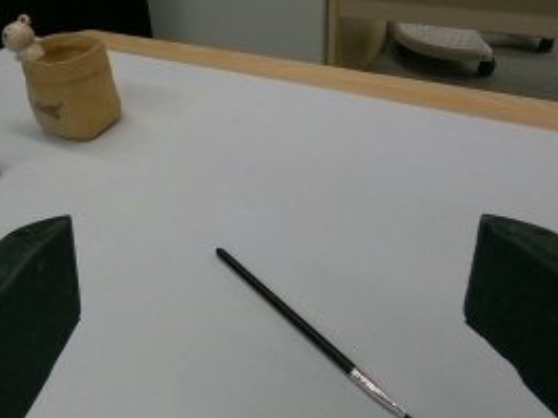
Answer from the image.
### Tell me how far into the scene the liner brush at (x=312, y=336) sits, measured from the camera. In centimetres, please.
24.4 centimetres.

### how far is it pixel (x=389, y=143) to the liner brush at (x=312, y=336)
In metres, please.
0.202 metres.

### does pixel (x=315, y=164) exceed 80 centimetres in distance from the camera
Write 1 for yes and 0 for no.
0

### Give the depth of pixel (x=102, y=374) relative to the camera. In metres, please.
0.232 metres.

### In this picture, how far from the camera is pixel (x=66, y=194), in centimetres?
35.0 centimetres.

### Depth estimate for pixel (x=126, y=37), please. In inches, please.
26.6 inches.

